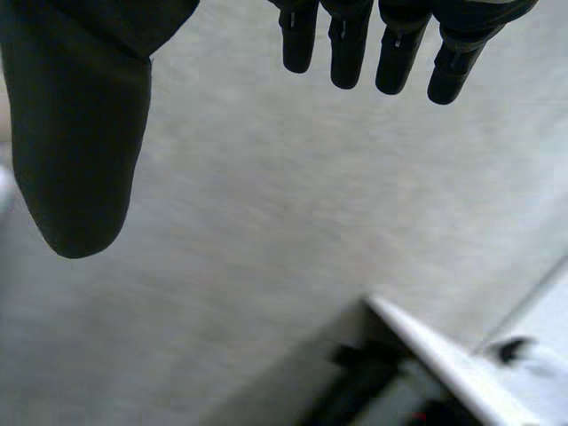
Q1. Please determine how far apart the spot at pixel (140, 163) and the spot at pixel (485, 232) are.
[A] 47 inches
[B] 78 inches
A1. A

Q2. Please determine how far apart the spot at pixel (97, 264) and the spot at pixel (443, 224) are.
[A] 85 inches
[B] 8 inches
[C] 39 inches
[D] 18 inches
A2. C

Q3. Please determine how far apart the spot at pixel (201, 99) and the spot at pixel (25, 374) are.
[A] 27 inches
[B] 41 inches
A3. A

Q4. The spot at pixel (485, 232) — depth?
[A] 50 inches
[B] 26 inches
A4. A

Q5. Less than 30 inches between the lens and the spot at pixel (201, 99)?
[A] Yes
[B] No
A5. A

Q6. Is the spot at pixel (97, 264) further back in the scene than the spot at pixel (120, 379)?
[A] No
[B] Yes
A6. A

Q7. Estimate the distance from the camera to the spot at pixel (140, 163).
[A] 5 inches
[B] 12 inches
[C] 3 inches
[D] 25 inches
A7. D

